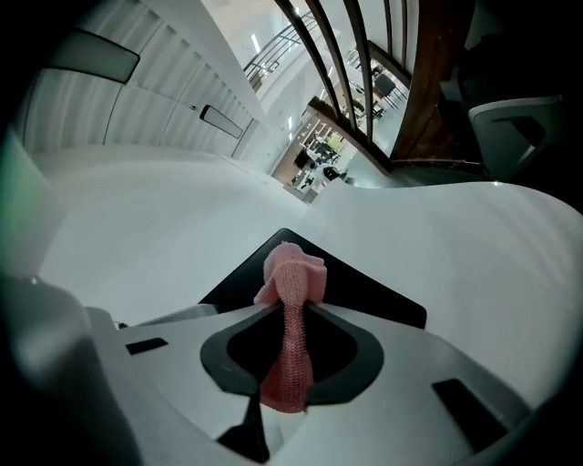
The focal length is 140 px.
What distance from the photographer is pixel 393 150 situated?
1.164 meters

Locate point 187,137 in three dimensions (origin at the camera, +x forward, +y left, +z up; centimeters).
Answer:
(136.2, 146.3, 132.4)

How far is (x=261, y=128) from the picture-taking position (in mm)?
2990

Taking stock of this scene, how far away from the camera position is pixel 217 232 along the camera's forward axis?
2.162ft

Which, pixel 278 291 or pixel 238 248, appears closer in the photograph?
pixel 278 291

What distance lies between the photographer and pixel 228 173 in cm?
167.9

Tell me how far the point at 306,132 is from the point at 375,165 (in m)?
4.279

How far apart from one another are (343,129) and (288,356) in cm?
178.4

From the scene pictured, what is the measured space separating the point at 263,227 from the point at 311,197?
284.1cm

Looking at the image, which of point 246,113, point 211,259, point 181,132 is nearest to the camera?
point 211,259

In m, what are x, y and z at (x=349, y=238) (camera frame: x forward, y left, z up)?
(0.355, -0.149, -0.010)

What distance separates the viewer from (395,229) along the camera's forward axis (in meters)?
0.229

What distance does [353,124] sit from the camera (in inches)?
43.57

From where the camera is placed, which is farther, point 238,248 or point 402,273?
point 238,248

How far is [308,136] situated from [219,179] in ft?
15.442

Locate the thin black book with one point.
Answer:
[373, 289]

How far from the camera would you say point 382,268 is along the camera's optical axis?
216mm

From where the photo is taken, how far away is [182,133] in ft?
4.062
